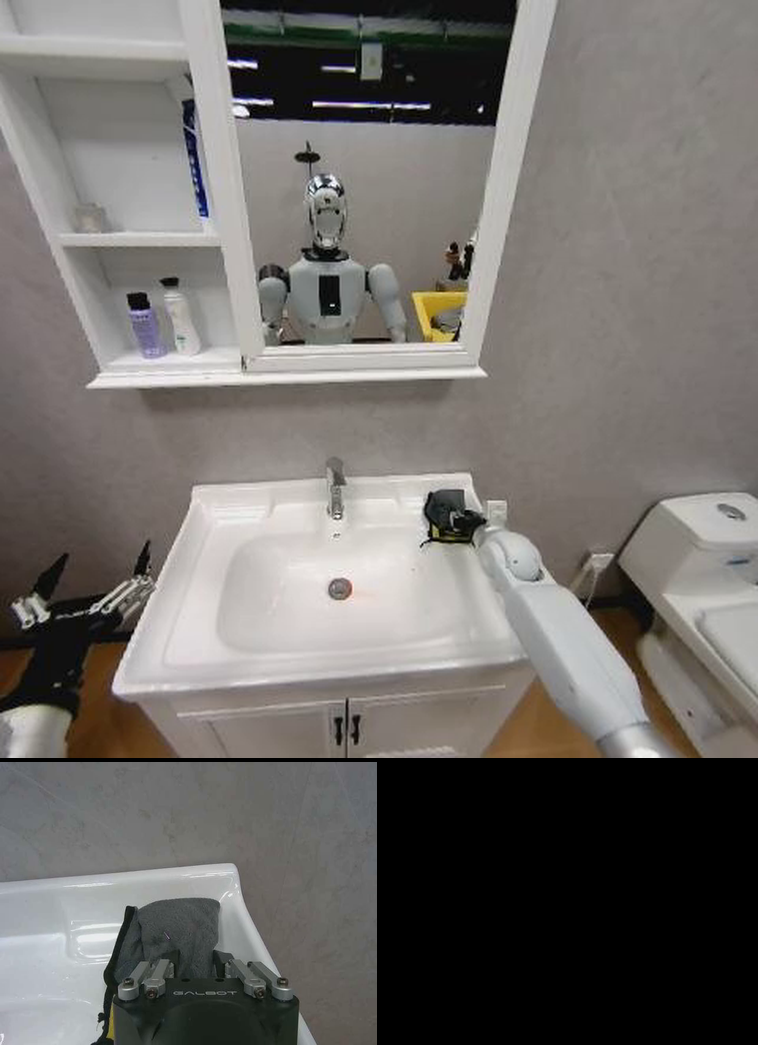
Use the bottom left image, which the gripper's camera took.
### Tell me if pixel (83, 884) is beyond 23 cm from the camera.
yep

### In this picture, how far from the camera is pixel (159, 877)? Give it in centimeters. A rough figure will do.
approx. 30 cm

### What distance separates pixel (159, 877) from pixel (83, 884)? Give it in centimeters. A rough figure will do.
approx. 10 cm

